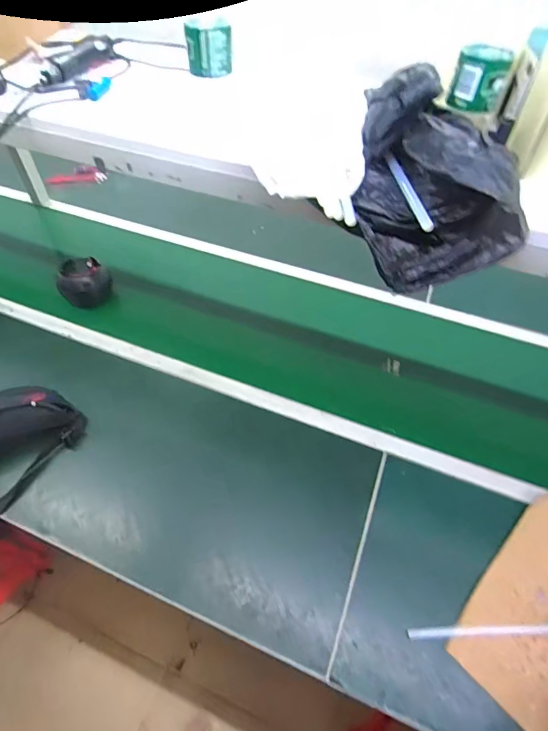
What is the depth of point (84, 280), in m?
1.024
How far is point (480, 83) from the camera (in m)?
0.470
